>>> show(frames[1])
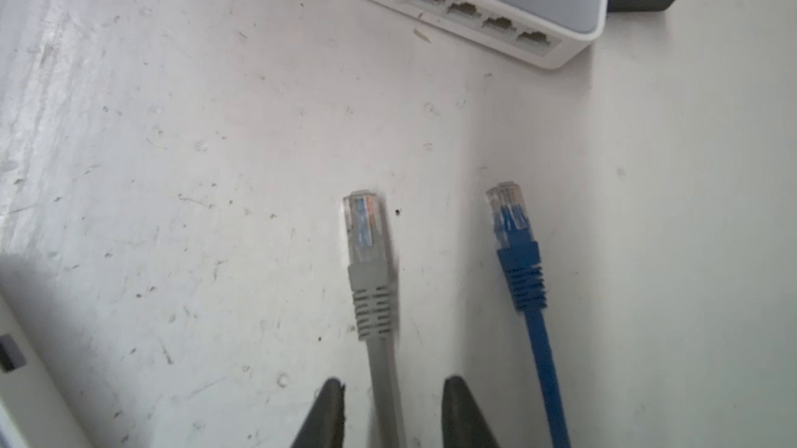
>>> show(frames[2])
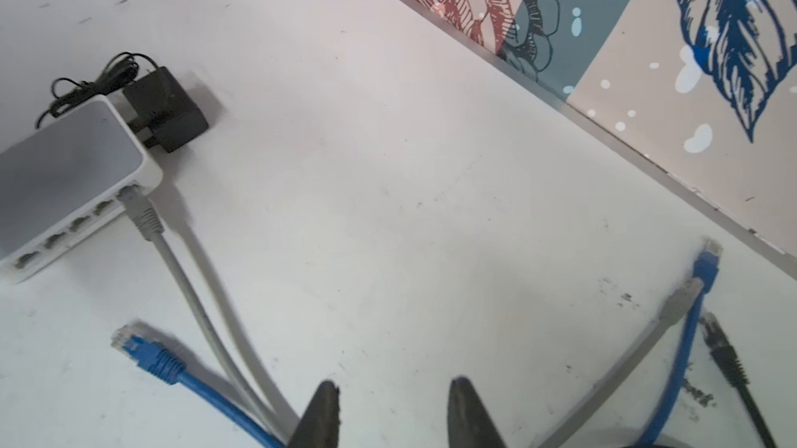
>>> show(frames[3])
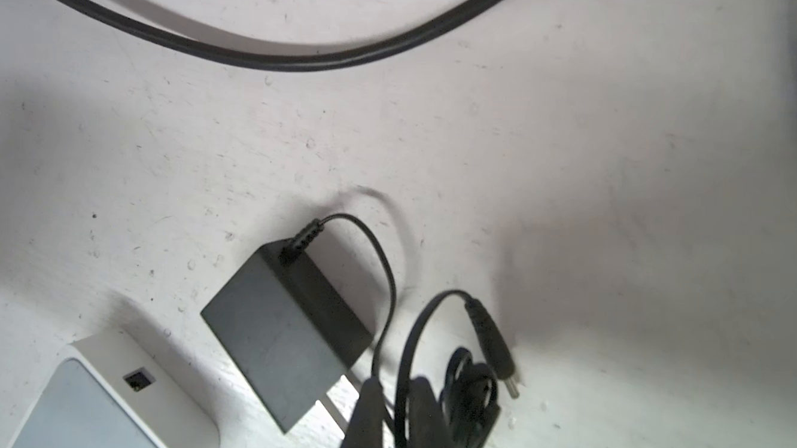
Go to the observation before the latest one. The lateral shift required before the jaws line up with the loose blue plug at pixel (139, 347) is 5.5 in left.
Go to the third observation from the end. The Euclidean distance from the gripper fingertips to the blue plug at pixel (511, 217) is 3.2 in.
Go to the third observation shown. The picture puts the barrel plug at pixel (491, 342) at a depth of 5.2 in.
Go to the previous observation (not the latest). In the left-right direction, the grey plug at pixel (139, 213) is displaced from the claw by 6.0 in left.
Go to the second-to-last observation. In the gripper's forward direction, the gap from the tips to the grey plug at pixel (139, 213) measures 5.8 in.
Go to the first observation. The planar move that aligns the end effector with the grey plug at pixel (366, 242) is 0.3 in left and 0.1 in up.
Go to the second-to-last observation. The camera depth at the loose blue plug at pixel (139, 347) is 8.7 in.
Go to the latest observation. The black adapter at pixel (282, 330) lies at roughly 5.3 in from the camera.
